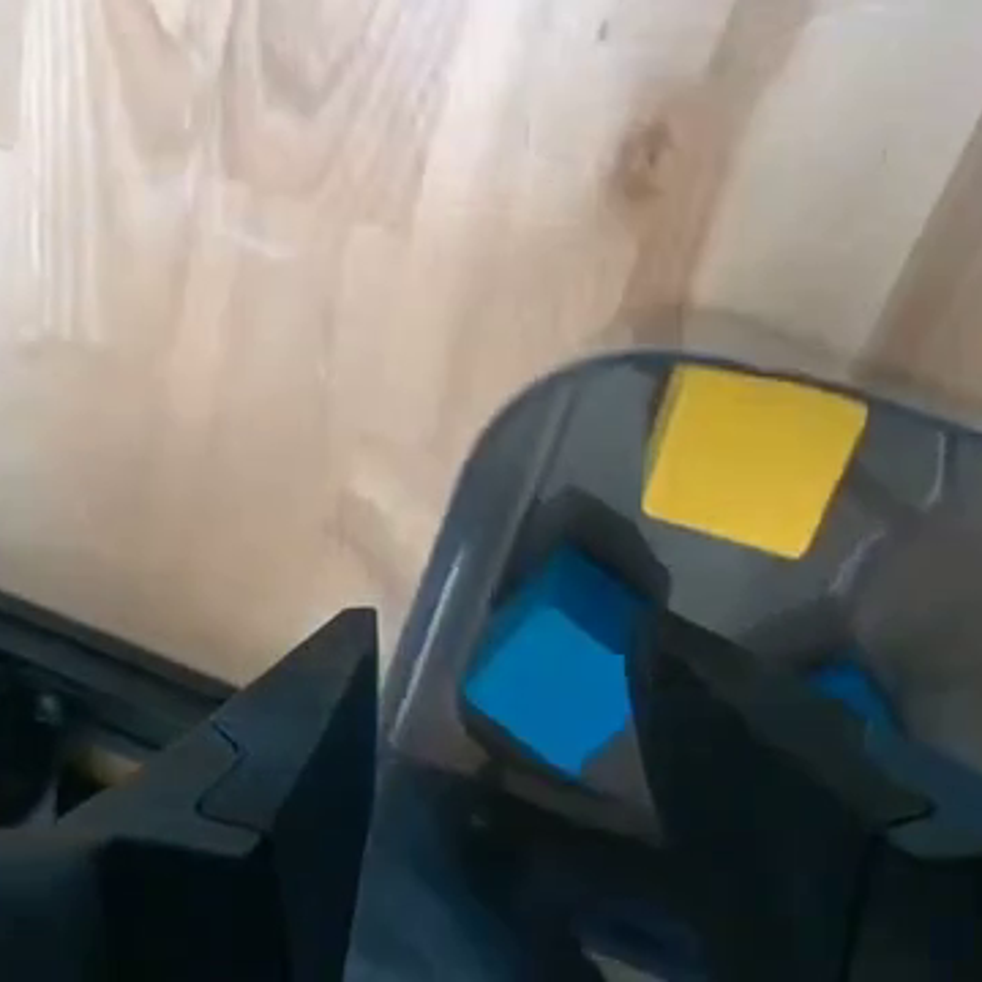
Seen from the camera, the blue block @ <546, 680> lies at a depth of 18.2 centimeters.
Edge to edge, the yellow block @ <756, 456> spans 3.2 centimeters.
The 3D distance between the yellow block @ <756, 456> and the blue block @ <546, 680> comes to 6.2 centimeters.
The yellow block @ <756, 456> has a depth from the camera of 15.2 centimeters.
